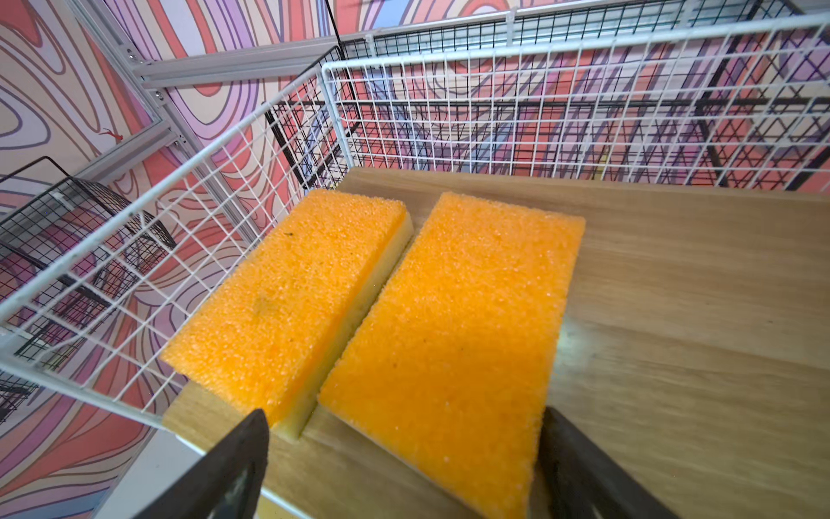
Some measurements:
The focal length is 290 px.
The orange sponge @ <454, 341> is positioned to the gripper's right.
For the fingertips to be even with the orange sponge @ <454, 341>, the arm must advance 1.9 cm.
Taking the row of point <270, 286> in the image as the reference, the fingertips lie below it.
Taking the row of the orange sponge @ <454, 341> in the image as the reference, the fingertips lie below it.
